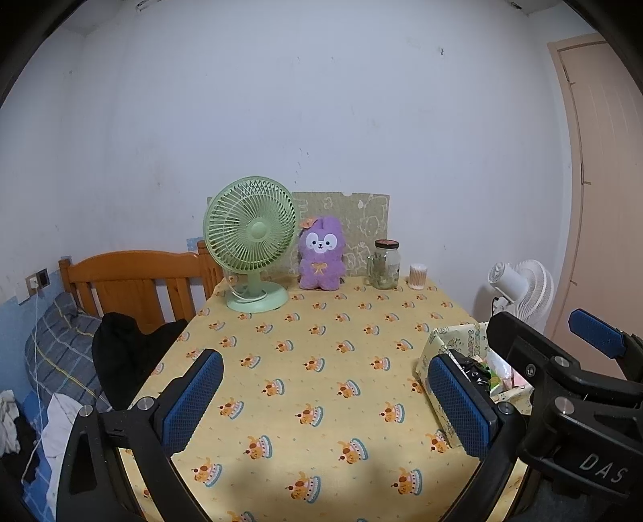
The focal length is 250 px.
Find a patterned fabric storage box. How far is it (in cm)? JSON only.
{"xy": [434, 346], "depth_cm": 32.2}
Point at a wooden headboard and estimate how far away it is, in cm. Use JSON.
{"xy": [133, 277], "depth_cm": 75.4}
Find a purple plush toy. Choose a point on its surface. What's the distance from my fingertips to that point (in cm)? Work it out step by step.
Where the fingertips would meet: pixel (323, 345), depth: about 13.1 cm
Purple plush toy: pixel (320, 255), depth: about 70.6 cm
Ahead = object depth - fingertip depth = 70.6 - 13.1 = 57.5 cm
Right of the fingertips: about -0.9 cm
Down from the fingertips: about -10.7 cm
Straight-line distance = sqrt(ahead^2 + right^2 + down^2) = sqrt(57.5^2 + (-0.9)^2 + (-10.7)^2) = 58.5 cm
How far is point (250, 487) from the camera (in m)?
0.197
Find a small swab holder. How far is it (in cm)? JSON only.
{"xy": [418, 277], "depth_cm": 72.6}
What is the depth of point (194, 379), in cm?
8.2
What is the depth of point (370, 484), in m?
0.205
